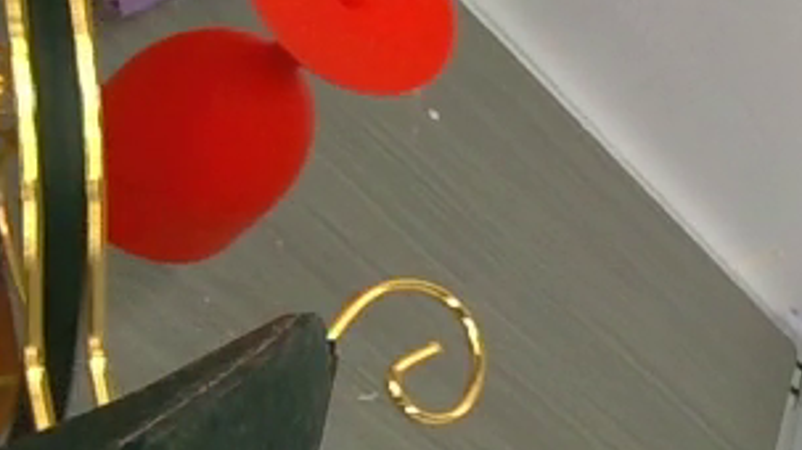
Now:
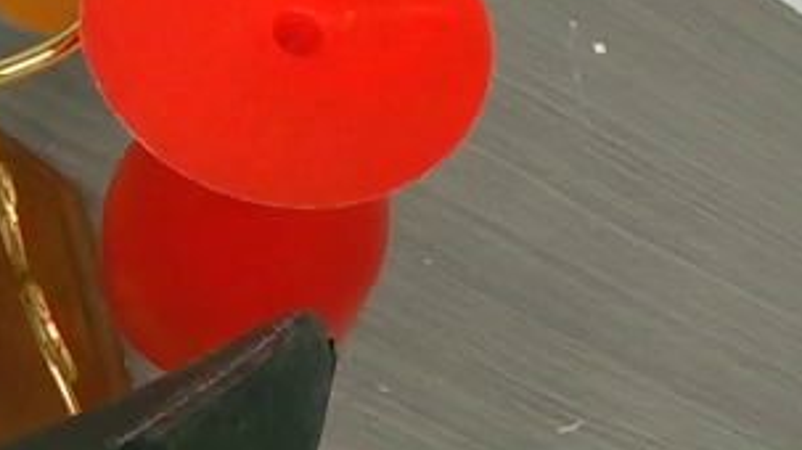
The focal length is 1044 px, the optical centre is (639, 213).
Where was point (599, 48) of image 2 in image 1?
[433, 115]
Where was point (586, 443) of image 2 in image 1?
[378, 411]
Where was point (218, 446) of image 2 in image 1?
on the gripper
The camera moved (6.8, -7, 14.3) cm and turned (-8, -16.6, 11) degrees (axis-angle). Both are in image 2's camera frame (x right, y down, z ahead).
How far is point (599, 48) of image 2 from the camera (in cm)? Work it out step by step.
In image 1: (433, 115)
Lens distortion: small
Corrected for the turn = (433, 115) rotated by (8, 16.6, -11) degrees = (707, -20)
Parallax in x = 707 - 599 = 108 px
Pixels from centre = 707 - 639 = 68 px
Depth = (focal length * move right - pixels from centre * move ahead) / parallax = (1044 * 6.8 - 68 * 14.3) / 108 = (7099.2 - 972.4) / 108 = 6126.8 / 108 = 56.7 cm
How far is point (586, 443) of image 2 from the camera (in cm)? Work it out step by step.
In image 1: (378, 411)
Lens distortion: small
Corrected for the turn = (378, 411) rotated by (8, 16.6, -11) degrees = (713, 275)
Parallax in y = 275 - 443 = -168 px
Pixels from centre = 275 - 213 = 62 px
Depth = (focal length * move down - pixels from centre * move ahead) / parallax = (1044 * (-7) - 62 * 14.3) / (-168) = (-7308 - 886.6) / (-168) = -8194.6 / (-168) = 48.8 cm
